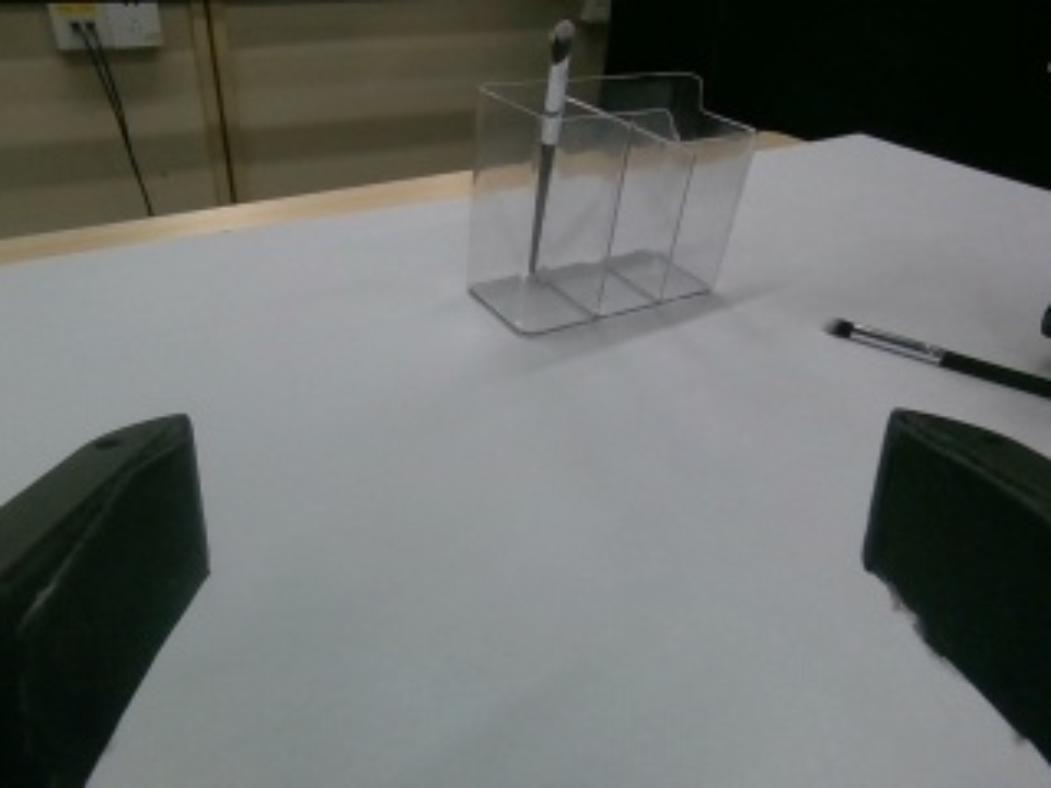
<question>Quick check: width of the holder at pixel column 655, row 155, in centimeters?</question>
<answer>13.2 cm</answer>
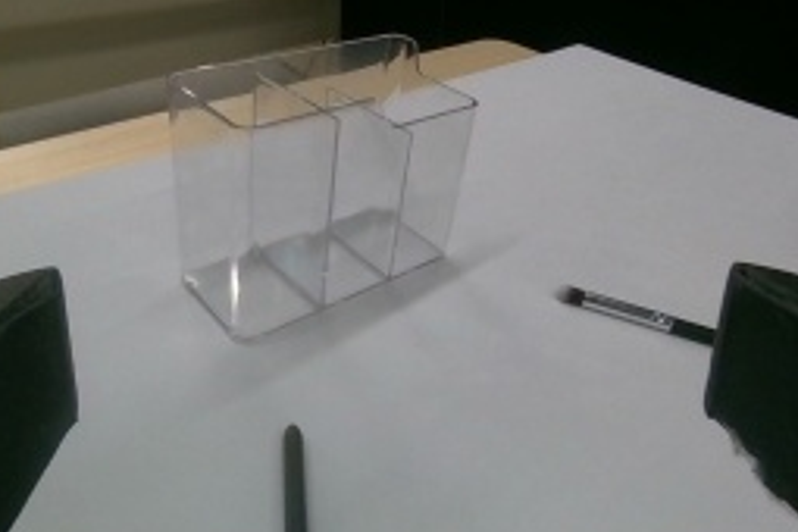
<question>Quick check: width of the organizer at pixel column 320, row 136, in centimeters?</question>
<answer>13.2 cm</answer>
